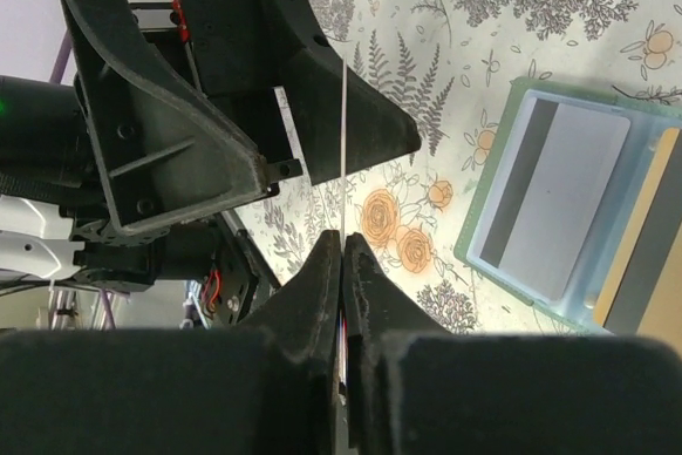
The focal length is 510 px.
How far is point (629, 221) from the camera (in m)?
0.205
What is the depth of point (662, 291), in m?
0.191
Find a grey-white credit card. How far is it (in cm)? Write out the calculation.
Position in the image: (558, 162)
Opposite edges: (512, 277), (579, 107)
Span in pixels = sqrt((579 - 512)**2 + (277 - 107)**2) = 183 px
True span ~ 8.5 cm
Depth = focal length * true span / span in pixels = 510 * 8.5 / 183 = 23.7 cm
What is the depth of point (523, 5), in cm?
27.3
